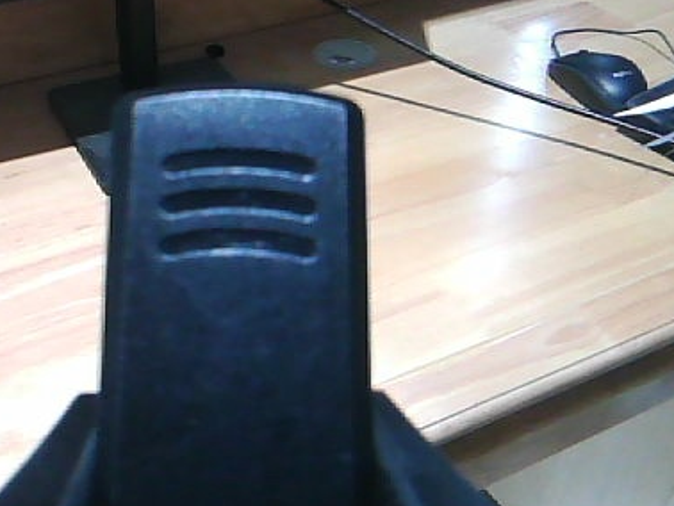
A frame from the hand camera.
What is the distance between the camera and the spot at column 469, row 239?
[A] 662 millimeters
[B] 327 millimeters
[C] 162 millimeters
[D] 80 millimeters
A
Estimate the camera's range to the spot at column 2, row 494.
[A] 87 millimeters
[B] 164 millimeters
A
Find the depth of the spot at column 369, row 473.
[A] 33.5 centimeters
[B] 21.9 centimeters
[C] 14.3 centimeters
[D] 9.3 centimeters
D
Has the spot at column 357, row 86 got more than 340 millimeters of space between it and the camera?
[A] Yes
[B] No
A
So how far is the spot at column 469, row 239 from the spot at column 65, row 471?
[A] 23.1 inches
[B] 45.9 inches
A
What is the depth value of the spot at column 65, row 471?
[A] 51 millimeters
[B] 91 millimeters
B
